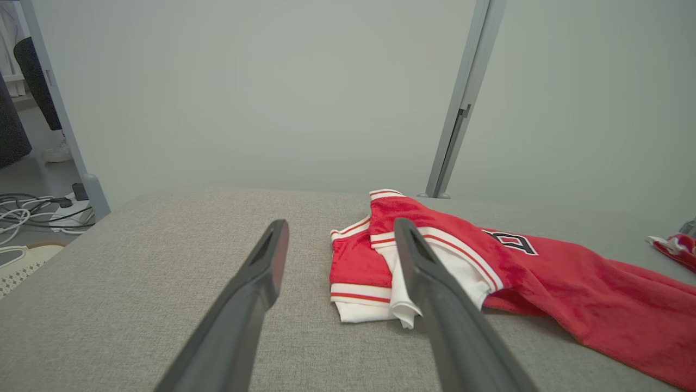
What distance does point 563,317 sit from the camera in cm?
23.4

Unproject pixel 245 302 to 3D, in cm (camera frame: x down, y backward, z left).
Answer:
(2.5, -6.9, 2.7)

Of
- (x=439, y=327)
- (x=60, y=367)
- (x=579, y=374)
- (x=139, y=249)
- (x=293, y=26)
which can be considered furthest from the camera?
(x=293, y=26)

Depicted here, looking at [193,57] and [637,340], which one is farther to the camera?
[193,57]

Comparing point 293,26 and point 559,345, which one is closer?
point 559,345

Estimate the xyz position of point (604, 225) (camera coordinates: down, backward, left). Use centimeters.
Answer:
(2.9, -46.8, -46.9)

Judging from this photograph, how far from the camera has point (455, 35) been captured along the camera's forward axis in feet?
1.991

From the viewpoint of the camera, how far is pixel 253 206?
40.9 cm

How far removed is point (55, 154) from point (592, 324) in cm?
217.7

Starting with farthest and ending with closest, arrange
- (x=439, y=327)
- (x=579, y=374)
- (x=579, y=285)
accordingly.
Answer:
(x=579, y=285)
(x=579, y=374)
(x=439, y=327)

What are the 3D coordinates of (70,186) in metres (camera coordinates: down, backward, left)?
(-0.100, -1.125, 1.230)

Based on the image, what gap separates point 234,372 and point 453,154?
0.804 meters

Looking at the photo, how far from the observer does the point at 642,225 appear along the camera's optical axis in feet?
1.612

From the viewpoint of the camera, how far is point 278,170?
2.463ft

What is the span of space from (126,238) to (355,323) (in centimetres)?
30.2

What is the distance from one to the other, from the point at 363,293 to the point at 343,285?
0.065 feet

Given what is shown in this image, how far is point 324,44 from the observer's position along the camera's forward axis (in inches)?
23.77

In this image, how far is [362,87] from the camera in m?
0.654

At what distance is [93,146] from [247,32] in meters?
0.524

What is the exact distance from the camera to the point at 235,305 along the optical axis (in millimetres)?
67

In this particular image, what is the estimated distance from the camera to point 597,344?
23.2cm

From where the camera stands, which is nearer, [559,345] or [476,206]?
[559,345]

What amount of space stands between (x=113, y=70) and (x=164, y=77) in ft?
0.388
